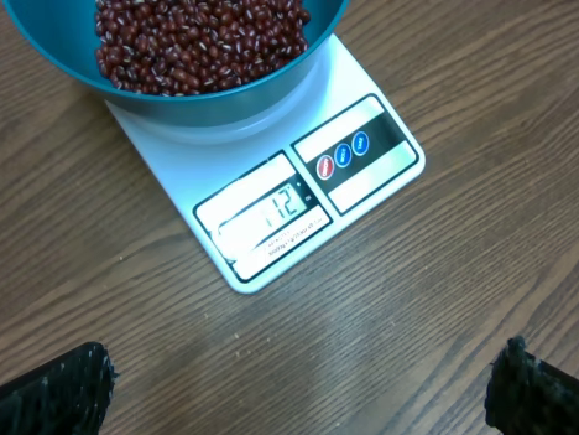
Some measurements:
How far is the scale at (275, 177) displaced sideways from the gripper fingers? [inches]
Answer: Left 0.8in.
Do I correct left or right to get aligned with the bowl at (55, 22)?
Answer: Left.
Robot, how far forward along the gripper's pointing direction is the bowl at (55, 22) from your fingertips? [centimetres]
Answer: ~15.6cm.
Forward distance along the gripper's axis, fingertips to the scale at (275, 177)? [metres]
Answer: ~0.167m.
